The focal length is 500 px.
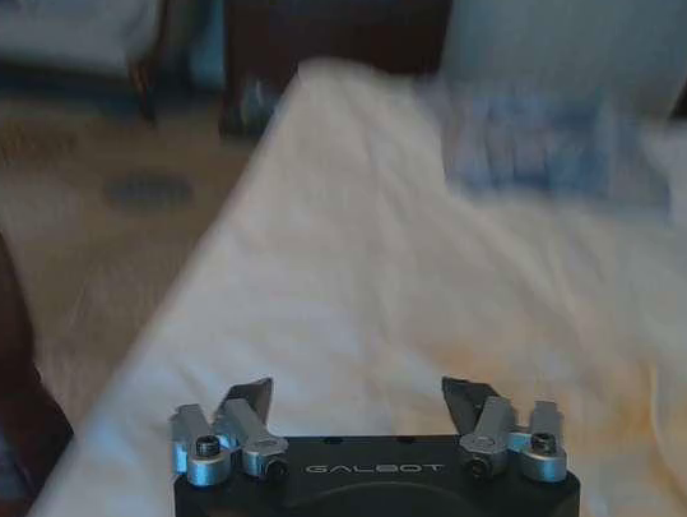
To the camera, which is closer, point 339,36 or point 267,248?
point 267,248

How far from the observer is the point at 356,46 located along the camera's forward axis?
103.94 inches

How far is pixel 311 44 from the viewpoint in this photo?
2642 mm

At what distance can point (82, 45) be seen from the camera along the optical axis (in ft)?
8.06

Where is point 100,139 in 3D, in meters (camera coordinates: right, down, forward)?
(-1.182, -0.575, 2.424)

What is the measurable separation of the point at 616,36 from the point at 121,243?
2964 mm

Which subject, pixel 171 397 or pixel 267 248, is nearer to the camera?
pixel 171 397

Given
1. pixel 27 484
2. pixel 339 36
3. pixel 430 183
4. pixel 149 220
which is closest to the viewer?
pixel 27 484

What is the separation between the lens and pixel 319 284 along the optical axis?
53.0cm

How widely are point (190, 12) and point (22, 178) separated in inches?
48.67

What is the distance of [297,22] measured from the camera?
259.1cm

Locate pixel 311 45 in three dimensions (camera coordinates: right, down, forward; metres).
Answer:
(-0.167, -1.106, 2.646)

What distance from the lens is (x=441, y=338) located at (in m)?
0.48

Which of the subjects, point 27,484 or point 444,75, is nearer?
point 27,484

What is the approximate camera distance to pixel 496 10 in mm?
2964

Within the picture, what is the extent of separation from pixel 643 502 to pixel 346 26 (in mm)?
2618

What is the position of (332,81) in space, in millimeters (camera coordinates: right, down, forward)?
(-28, -432, 1243)

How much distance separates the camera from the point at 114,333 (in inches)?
51.71

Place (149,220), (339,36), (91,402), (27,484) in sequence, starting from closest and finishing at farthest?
(27,484) < (91,402) < (149,220) < (339,36)

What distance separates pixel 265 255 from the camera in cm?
56.6

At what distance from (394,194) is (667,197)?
0.49m

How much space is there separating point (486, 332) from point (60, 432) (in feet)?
1.50

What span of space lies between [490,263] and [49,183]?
196.6 cm
